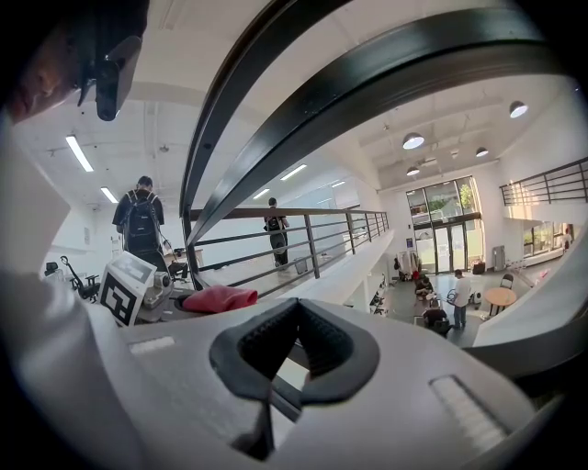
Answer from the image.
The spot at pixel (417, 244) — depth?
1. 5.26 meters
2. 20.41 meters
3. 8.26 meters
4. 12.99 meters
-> 1.
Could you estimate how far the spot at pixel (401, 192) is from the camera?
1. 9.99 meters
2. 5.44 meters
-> 2.
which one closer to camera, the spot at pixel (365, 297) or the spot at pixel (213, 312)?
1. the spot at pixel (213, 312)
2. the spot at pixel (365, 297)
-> 1.
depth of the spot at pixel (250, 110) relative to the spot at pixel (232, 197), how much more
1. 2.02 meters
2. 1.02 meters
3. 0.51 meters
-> 2.
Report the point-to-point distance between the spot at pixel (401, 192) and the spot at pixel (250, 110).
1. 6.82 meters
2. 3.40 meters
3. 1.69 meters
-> 1.
